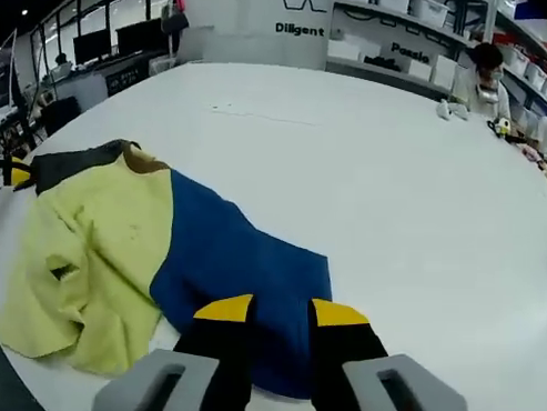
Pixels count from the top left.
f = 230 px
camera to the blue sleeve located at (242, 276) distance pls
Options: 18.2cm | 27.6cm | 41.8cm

18.2cm

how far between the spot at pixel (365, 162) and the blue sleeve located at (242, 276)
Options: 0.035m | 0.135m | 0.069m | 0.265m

0.265m

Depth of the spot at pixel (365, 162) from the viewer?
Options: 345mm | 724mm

345mm

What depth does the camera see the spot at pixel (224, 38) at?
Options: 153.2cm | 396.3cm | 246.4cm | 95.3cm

95.3cm

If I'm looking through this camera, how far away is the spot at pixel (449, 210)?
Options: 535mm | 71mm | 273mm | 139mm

273mm

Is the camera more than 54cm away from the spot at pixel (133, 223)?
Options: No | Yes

No

